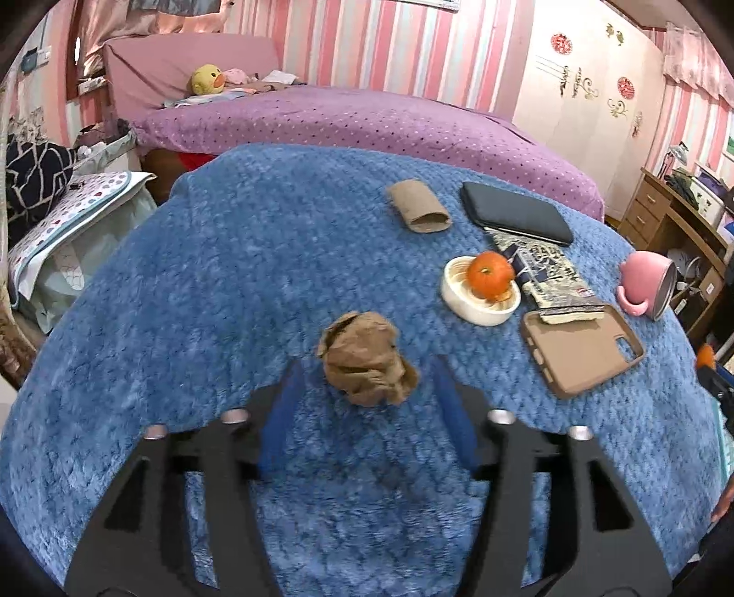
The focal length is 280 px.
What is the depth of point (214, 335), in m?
0.15
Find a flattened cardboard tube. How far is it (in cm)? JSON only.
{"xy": [420, 212], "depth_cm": 24.3}
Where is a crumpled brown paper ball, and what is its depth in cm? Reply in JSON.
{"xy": [367, 365], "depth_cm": 11.8}
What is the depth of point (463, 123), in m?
1.03
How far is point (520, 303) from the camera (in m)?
0.21
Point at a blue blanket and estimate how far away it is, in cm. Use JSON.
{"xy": [230, 276], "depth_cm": 18.5}
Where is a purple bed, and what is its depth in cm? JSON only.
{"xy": [367, 120], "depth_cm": 81.6}
